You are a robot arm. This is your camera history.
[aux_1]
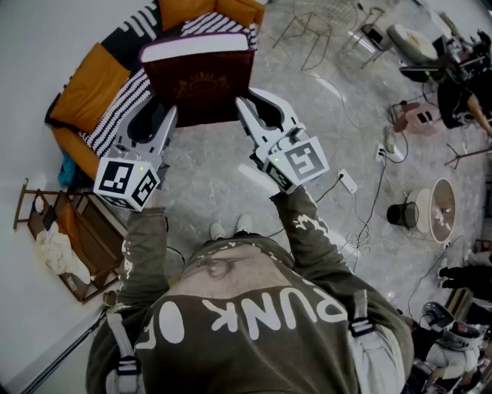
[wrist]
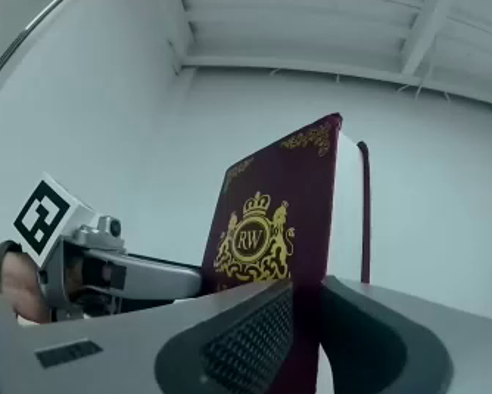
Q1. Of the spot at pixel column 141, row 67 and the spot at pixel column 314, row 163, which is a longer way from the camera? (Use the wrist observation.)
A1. spot at pixel column 141, row 67

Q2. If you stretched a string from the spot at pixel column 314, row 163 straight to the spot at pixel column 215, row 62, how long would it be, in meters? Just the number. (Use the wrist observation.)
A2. 1.87

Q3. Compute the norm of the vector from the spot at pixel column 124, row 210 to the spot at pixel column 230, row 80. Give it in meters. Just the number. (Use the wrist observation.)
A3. 1.27

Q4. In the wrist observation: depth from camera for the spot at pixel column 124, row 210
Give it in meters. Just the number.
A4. 1.51

